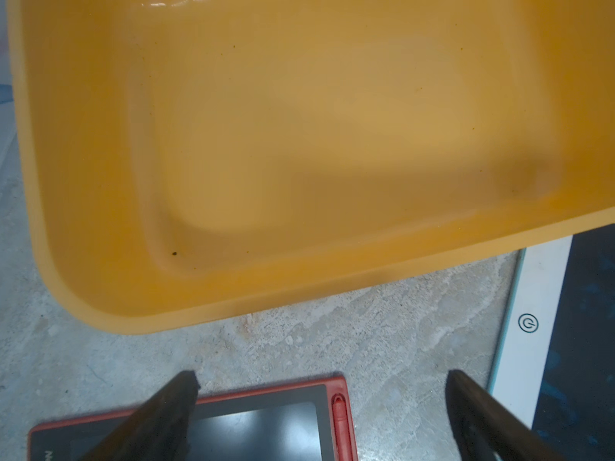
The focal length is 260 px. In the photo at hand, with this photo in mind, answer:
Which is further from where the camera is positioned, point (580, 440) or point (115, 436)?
point (580, 440)

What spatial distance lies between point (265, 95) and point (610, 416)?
330mm

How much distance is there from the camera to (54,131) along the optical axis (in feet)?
0.452

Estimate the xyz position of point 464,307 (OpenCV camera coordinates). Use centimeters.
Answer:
(11.9, 5.5, 18.7)

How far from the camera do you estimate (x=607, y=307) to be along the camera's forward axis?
0.581 ft

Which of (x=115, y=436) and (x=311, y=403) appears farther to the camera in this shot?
(x=311, y=403)

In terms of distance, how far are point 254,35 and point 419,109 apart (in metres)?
0.138

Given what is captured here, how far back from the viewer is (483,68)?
199 mm

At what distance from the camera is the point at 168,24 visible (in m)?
0.204

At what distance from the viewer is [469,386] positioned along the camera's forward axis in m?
0.079

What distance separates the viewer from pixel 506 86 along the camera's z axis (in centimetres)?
19.8

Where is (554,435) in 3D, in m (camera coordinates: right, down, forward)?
(0.176, 0.136, 0.170)

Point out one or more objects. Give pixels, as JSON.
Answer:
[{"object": "storage box", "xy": [78, 224]}]

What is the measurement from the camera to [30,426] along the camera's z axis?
19.0 centimetres

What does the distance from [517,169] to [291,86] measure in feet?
0.605

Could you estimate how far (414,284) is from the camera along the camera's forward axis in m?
0.190

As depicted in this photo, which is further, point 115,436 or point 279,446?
point 279,446

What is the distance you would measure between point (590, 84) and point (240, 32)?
250 millimetres
